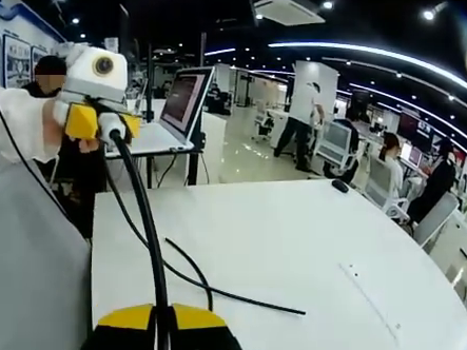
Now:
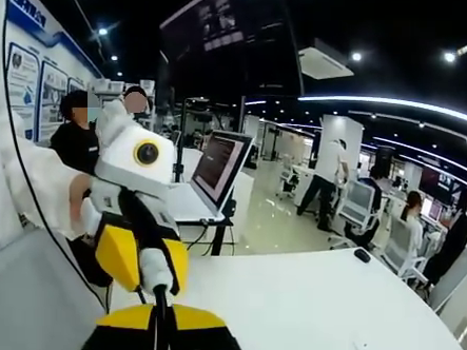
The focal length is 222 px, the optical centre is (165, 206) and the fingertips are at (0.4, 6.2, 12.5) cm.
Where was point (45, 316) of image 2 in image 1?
[28, 245]
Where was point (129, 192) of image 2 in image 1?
[92, 99]
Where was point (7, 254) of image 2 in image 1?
out of view
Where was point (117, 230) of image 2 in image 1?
[82, 107]
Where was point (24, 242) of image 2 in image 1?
[3, 178]
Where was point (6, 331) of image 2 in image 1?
out of view
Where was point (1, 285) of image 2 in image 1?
out of view
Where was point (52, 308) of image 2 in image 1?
[34, 237]
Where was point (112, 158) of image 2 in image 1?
[75, 73]
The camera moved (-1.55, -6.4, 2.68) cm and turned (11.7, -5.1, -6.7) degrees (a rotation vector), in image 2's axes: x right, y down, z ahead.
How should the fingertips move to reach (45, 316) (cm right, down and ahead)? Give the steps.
In image 1: (28, 245)
Lens distortion: too large to triangulate
Estimated depth ~ 25.7 cm
Right of the camera ~ -17.2 cm
Down from the camera ~ 15.9 cm
From the fingertips = (right, down, depth) - fingertips = (-17.2, 15.9, 25.7) - (0.4, 6.2, 12.5) = (-17.6, 9.7, 13.2) cm
Would closing now pinch that exact spot? no
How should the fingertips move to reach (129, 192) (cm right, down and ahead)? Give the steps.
In image 1: (92, 99)
Lens distortion: too large to triangulate
Estimated depth ~ 21.6 cm
Right of the camera = (x - centre x) * depth / focal length = (129 - 165) * 21.6 / 222 = -3.5 cm
Down from the camera = (y - centre y) * depth / focal length = (192 - 206) * 21.6 / 222 = -1.4 cm
From the fingertips = (right, down, depth) - fingertips = (-3.5, -1.4, 21.6) - (0.4, 6.2, 12.5) = (-3.9, -7.6, 9.1) cm
Would closing now pinch that exact spot? no
